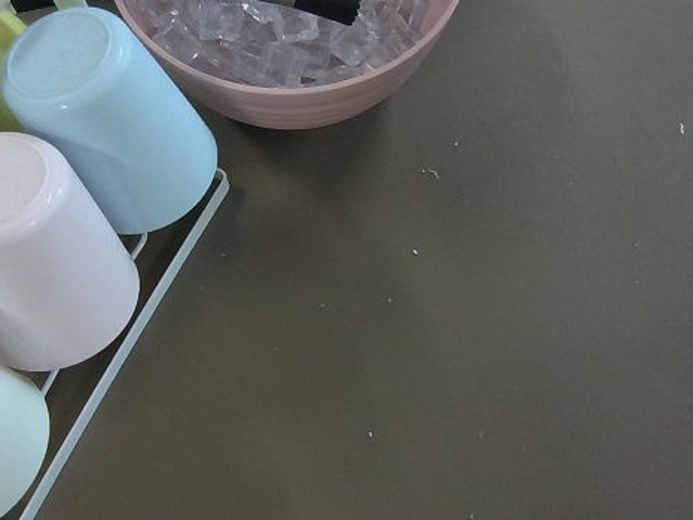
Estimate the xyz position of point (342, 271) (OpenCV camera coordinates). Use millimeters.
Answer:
(-2, 7, 411)

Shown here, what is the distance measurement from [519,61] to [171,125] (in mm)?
270

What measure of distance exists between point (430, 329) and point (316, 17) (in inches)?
7.66

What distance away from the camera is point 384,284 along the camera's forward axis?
0.409m

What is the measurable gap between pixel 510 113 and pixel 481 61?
0.145 ft

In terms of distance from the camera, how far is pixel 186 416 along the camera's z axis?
37.6cm

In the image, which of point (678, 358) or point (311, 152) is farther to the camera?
point (311, 152)

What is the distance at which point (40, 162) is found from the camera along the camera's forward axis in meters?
0.254

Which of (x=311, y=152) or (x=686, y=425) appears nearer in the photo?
(x=686, y=425)

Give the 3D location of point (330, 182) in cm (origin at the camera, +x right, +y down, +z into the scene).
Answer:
(-1.0, -4.9, 43.3)

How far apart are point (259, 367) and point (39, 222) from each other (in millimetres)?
172

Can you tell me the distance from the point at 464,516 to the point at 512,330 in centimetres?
10.6

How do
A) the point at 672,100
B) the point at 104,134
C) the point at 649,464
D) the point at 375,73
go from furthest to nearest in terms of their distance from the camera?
1. the point at 672,100
2. the point at 649,464
3. the point at 375,73
4. the point at 104,134

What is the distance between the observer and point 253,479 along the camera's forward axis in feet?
1.200

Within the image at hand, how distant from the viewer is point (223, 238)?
0.416 metres

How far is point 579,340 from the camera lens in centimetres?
40.1

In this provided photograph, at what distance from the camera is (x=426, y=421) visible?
1.249 ft

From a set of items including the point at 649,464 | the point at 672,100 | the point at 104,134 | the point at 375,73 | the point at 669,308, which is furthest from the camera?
the point at 672,100

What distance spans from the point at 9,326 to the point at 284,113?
175 millimetres

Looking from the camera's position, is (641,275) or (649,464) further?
(641,275)

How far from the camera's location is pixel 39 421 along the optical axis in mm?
284

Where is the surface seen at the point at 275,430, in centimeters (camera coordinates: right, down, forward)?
(-3.8, 9.3, 37.5)

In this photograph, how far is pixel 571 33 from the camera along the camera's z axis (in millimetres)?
481
